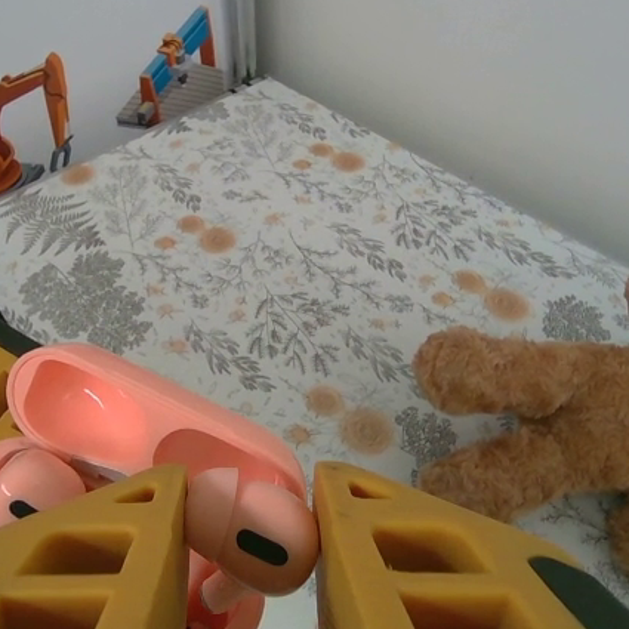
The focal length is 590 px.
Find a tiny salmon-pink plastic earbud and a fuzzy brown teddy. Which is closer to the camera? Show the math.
Tiny salmon-pink plastic earbud: at (252, 527), depth ~ 8.5 cm
Fuzzy brown teddy: at (617, 419), depth ~ 38.1 cm
Depths: 8.5 < 38.1
Closer: tiny salmon-pink plastic earbud
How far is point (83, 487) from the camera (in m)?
0.106
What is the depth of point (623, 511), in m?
0.391
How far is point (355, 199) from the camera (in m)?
0.662
